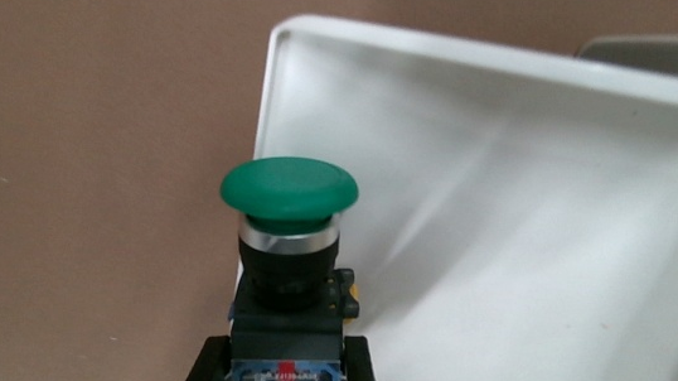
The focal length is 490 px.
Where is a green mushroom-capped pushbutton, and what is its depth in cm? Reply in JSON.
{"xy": [287, 196], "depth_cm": 13.0}
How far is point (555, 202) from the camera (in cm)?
21.8
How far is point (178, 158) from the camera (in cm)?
25.0
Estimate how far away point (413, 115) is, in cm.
22.9
